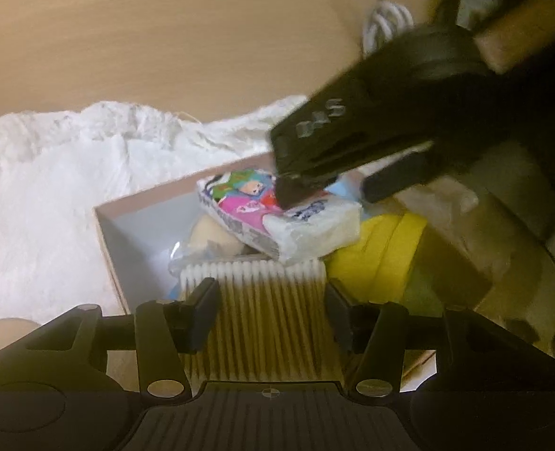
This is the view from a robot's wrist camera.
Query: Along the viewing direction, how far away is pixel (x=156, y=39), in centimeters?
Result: 26.5
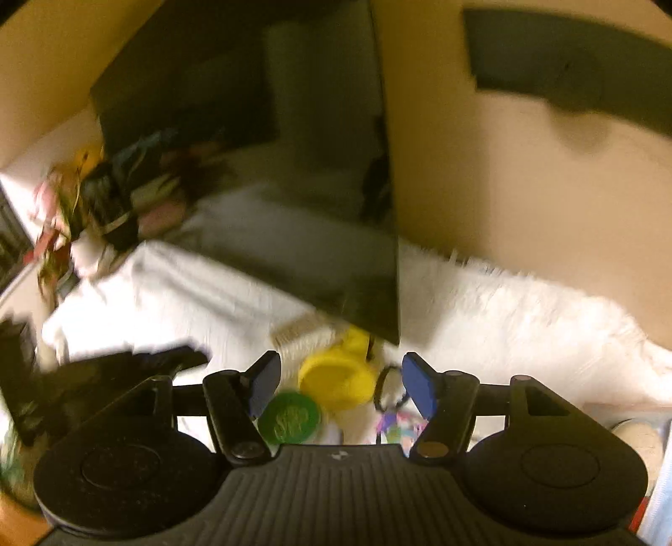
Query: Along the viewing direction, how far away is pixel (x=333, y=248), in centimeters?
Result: 28.2
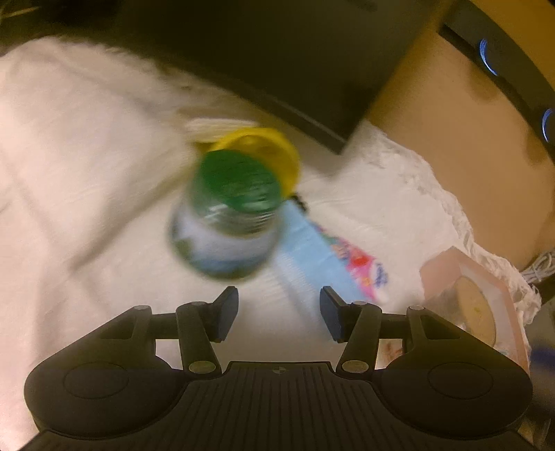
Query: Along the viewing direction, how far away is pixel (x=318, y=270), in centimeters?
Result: 21.2
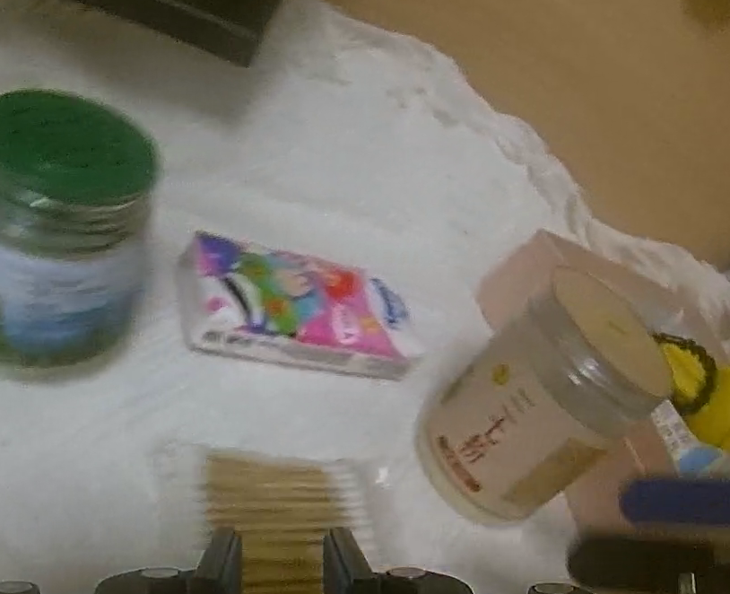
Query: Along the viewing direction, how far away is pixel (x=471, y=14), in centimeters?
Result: 45.1
